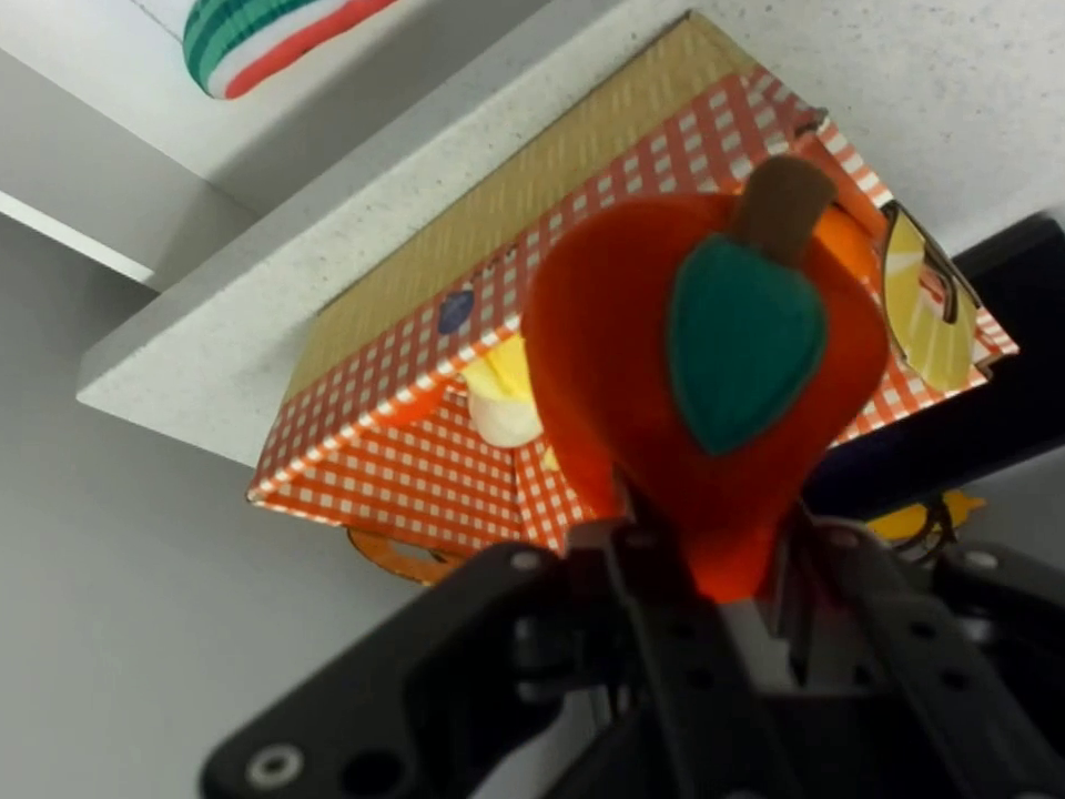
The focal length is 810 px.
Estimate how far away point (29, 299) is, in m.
0.528
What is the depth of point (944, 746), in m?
0.077
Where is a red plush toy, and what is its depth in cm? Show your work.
Position in the image: (707, 331)
Edge pixels: (657, 196), (770, 556)
Span in pixels = sqrt((770 - 657)**2 + (556 - 196)**2) = 377 px
Physical span ~ 6.9 cm
Distance from the camera = focal length * physical span / span in pixels = 810 * 6.9 / 377 = 14.8 cm
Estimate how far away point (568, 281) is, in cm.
15.1
